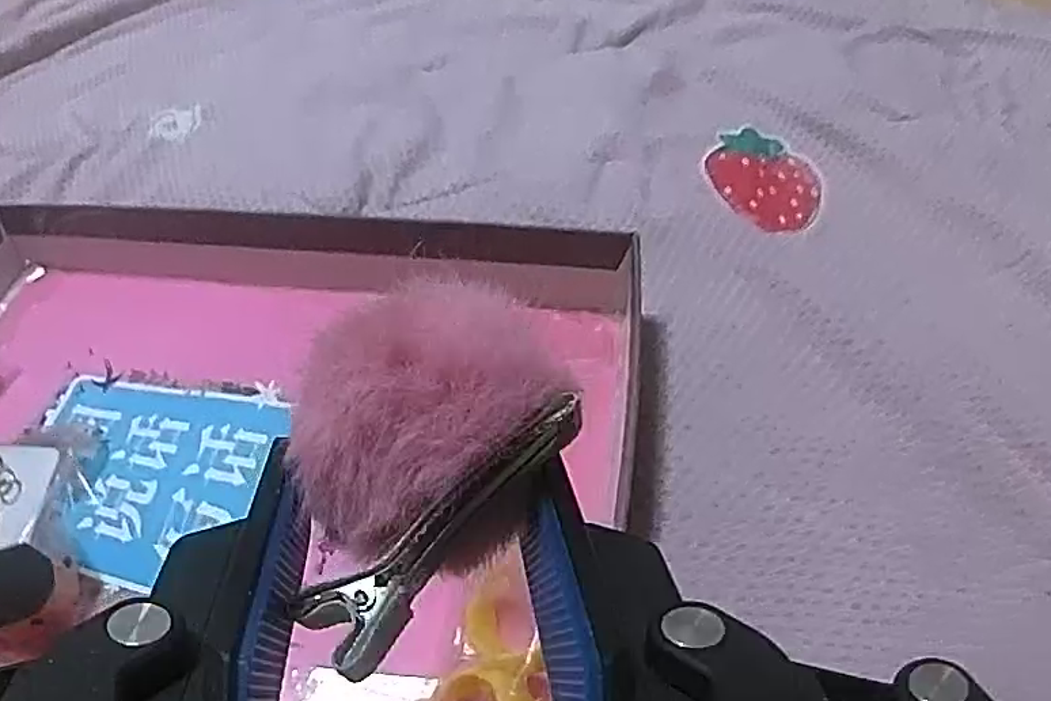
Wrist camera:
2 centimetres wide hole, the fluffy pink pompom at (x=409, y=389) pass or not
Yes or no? No
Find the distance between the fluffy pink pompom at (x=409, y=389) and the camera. Around 4.2 inches
